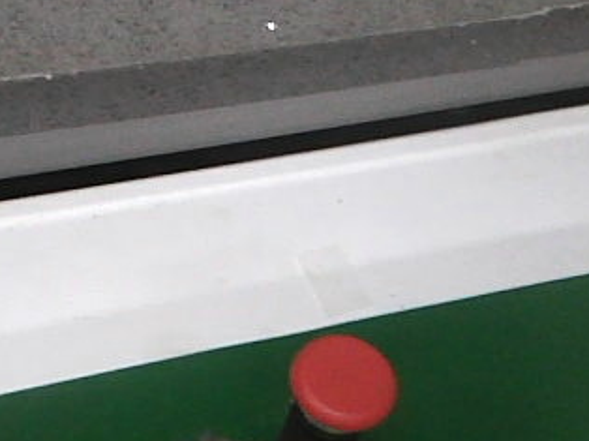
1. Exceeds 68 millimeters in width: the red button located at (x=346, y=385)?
no
